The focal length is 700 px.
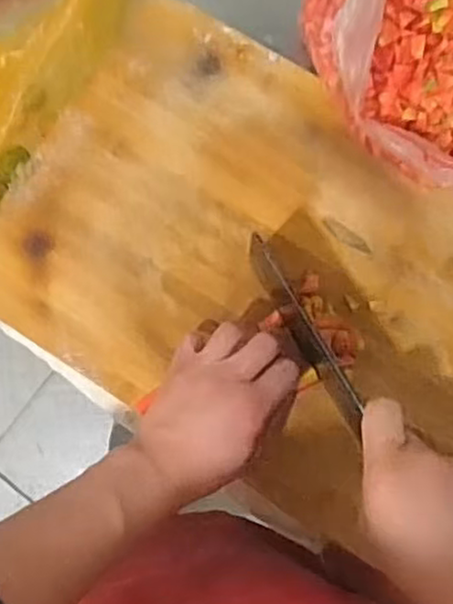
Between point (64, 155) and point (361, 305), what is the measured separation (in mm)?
276

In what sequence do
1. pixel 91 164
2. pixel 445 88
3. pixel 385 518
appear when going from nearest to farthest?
pixel 385 518, pixel 445 88, pixel 91 164

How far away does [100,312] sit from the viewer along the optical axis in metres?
0.566

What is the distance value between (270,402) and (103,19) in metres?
0.372

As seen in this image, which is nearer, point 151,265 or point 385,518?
point 385,518

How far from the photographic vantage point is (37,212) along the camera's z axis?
1.891ft

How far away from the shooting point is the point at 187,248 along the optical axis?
1.891 feet

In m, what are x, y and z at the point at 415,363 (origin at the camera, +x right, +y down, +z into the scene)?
(0.147, 0.049, 0.559)

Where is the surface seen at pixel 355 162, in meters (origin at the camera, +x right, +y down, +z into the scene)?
(0.104, -0.114, 0.582)

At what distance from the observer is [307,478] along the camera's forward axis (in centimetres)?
54.8

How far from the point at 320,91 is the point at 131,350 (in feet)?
0.860

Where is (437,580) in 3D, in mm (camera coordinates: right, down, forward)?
(117, 156, 393)

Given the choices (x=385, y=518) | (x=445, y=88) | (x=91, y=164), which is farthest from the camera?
(x=91, y=164)

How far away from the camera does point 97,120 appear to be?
587 mm

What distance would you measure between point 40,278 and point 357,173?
27.4cm

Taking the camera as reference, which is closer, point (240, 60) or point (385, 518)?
point (385, 518)

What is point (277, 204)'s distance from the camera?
581mm

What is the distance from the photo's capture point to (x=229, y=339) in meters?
0.506

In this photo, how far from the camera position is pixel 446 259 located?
572mm

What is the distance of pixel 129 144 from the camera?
584mm

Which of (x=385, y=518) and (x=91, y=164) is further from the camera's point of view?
(x=91, y=164)

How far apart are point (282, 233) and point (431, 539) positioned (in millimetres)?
271

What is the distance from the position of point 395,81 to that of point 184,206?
0.189m
